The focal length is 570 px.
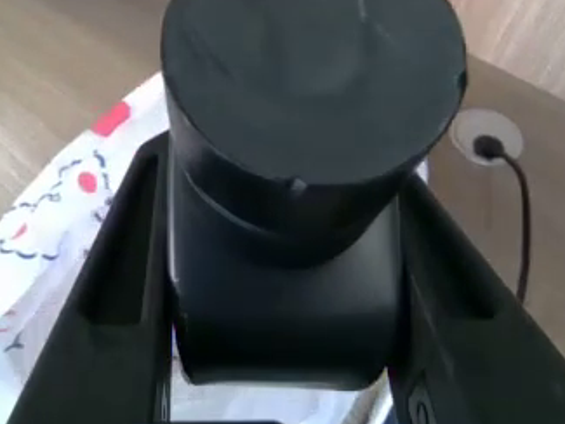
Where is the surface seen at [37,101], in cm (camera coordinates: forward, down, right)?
(48.1, -9.8, -21.8)

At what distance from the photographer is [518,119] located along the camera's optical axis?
515 mm

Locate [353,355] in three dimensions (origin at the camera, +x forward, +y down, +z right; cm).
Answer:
(8.9, 2.1, 1.0)

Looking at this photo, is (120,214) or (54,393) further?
(120,214)

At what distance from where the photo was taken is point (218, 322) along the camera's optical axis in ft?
0.275

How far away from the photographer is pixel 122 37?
0.536 m

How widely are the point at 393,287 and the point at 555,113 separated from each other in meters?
0.494

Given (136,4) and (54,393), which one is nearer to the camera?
(54,393)

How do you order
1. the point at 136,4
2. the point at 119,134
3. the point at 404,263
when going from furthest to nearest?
the point at 136,4 > the point at 119,134 > the point at 404,263

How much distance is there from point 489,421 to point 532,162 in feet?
1.493

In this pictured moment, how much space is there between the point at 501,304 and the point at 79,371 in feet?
0.199

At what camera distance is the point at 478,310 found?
3.55 inches

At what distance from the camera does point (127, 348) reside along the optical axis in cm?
7.7

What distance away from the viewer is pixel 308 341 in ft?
0.284

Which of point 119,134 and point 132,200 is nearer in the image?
point 132,200

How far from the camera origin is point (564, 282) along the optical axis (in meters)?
0.427

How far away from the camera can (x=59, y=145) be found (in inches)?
17.95

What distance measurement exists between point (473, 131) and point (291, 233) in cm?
46.5

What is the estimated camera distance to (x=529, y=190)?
1.545ft

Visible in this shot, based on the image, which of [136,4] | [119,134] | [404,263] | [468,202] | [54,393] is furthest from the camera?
[136,4]

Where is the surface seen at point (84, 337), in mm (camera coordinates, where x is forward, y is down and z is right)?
(77, 18, -28)
